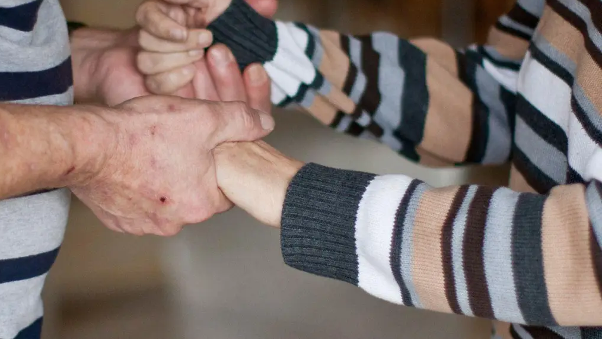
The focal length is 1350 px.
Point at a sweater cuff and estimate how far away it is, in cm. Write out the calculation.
Location: (323, 221)
Edges: (319, 275), (327, 167)
Size in the image = √((327 − 319)² + (275 − 167)²) = 108 px
Real size ≈ 7.5 cm
Distance from the camera = focal length × real size / size in the image = 1350 × 7.5 / 108 = 93.8 cm
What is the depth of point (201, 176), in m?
1.00
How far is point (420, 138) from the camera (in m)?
1.15
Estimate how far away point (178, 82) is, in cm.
114.4
